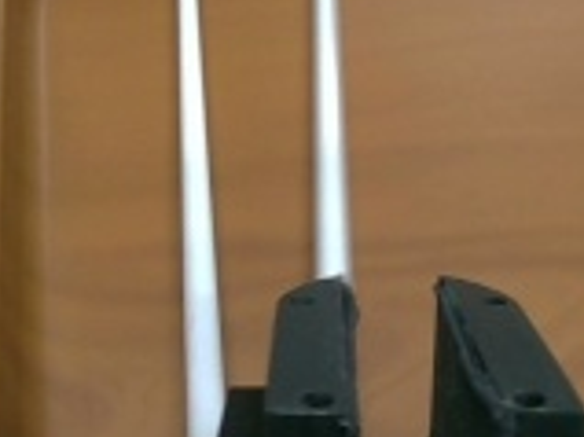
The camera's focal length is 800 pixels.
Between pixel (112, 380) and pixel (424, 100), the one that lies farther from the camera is pixel (424, 100).
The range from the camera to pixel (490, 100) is seven inches.
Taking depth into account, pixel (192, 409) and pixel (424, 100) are four inches apart.
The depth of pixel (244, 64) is seven inches.
